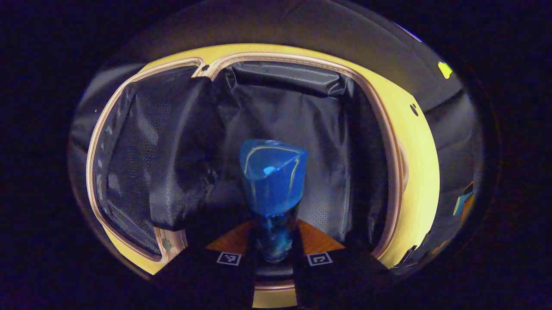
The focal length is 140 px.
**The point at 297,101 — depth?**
roughly 7 inches

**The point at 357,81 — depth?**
roughly 6 inches

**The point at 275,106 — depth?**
roughly 7 inches

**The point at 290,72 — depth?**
roughly 6 inches

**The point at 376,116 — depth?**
roughly 5 inches

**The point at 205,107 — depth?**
roughly 5 inches

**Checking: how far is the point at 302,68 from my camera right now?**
roughly 6 inches

